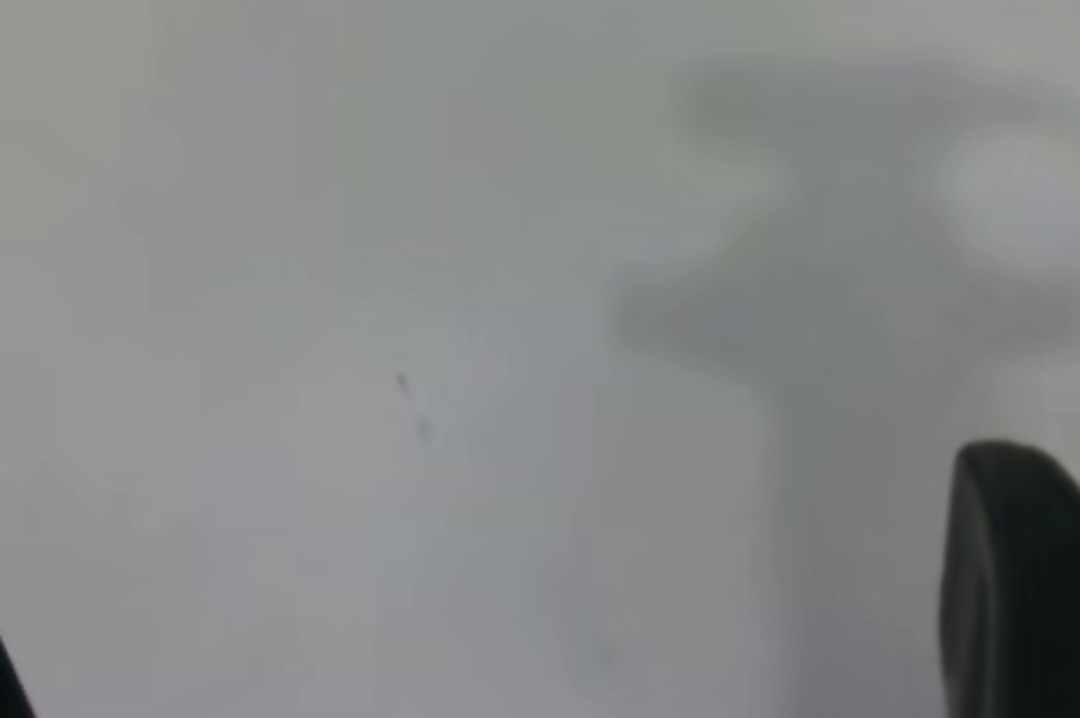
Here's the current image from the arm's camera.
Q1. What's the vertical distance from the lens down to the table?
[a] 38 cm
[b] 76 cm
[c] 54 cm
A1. [c]

